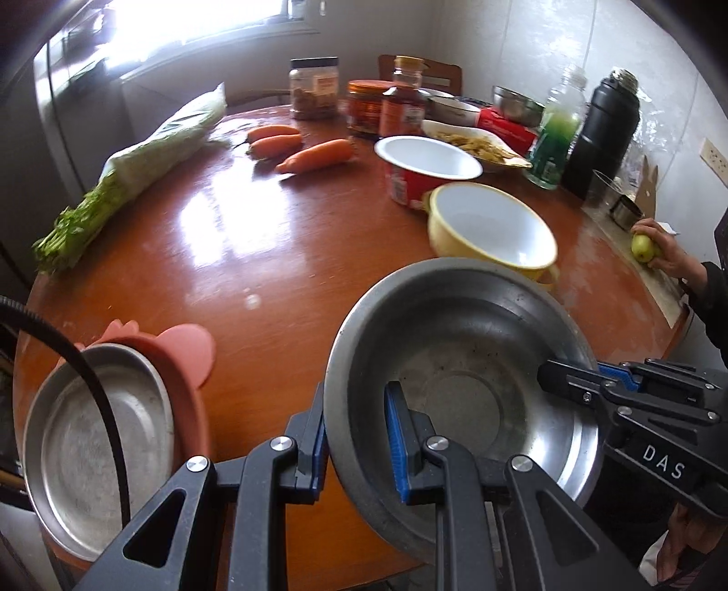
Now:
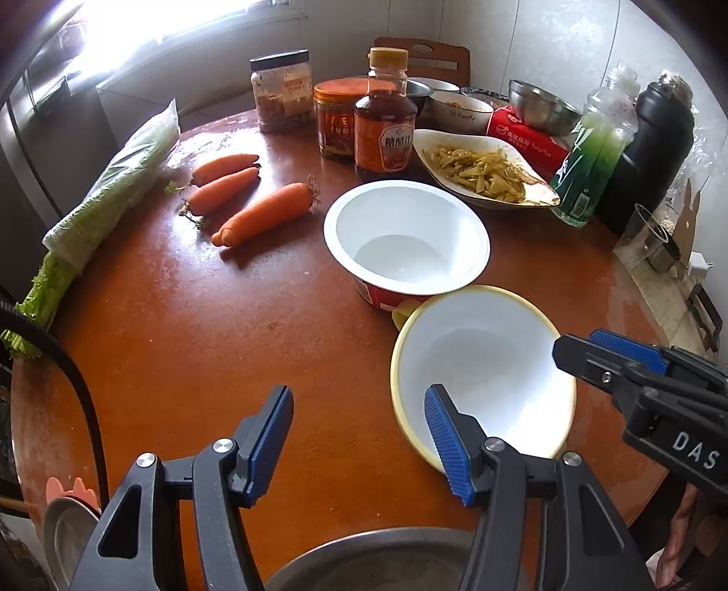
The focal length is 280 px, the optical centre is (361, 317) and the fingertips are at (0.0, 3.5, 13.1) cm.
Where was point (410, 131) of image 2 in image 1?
[422, 114]
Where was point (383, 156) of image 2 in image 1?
[402, 129]
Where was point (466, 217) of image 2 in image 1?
[464, 156]
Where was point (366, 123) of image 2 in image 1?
[391, 106]
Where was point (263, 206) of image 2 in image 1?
[317, 150]
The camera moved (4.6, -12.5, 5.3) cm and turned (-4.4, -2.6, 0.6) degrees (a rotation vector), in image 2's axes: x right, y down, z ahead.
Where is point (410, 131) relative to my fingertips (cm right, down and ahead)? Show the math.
Same point in image 1: (422, 114)
Lens distortion: too large to triangulate
Depth by eye ~ 22.8 cm
Right of the camera ~ 4.8 cm
Down from the camera ~ -18.4 cm
From the fingertips = (right, down, depth) - fingertips = (4.8, -18.4, 22.8) - (0.0, 3.5, 13.1) = (4.8, -21.9, 9.7) cm
Would closing now pinch that exact spot? no
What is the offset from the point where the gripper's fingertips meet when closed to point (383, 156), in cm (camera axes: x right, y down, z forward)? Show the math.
Same point in image 1: (402, 129)
Lens distortion: too large to triangulate
Depth by eye ~ 24.4 cm
Right of the camera ~ 2.2 cm
Down from the camera ~ -16.1 cm
From the fingertips = (right, down, depth) - fingertips = (2.2, -16.1, 24.4) - (0.0, 3.5, 13.1) = (2.2, -19.6, 11.3) cm
Would closing now pinch that exact spot? no
